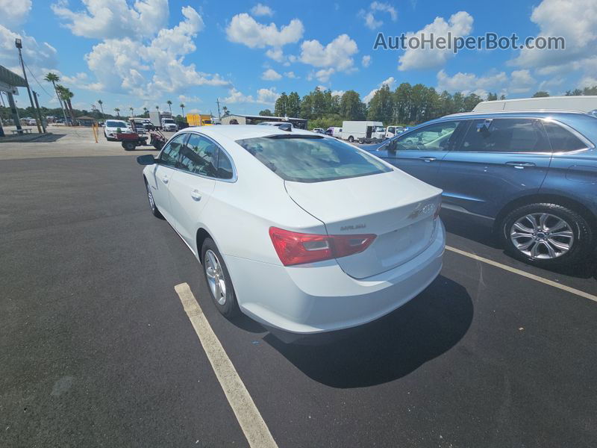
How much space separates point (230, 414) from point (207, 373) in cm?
36

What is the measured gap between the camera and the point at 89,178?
8.51 m

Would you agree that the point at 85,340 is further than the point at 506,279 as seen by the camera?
No

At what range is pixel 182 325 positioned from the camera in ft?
7.77

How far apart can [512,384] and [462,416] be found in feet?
1.70

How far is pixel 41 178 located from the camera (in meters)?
8.30

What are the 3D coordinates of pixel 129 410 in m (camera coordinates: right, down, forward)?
(-1.03, 1.14, 1.64)

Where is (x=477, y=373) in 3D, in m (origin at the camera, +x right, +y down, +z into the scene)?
(1.30, 1.09, 1.95)

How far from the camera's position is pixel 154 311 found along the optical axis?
2.53m

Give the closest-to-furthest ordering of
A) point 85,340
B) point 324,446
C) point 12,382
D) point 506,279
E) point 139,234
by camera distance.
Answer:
point 324,446, point 12,382, point 85,340, point 506,279, point 139,234

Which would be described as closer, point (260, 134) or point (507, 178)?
point (260, 134)

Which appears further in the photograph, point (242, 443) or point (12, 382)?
point (12, 382)

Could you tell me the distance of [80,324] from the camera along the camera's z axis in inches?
91.6

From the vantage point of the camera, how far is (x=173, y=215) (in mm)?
3363

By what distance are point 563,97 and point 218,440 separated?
9.19m

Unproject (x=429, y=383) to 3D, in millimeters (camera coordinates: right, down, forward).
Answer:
(910, 1108, 1863)

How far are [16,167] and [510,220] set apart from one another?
48.7 feet

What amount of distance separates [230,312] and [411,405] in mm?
1470

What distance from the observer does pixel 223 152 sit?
96.0 inches

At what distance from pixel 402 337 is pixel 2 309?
3.62 meters

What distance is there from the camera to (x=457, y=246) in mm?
3932

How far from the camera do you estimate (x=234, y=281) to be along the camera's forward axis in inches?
77.7

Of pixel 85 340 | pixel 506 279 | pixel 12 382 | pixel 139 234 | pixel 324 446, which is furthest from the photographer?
pixel 139 234
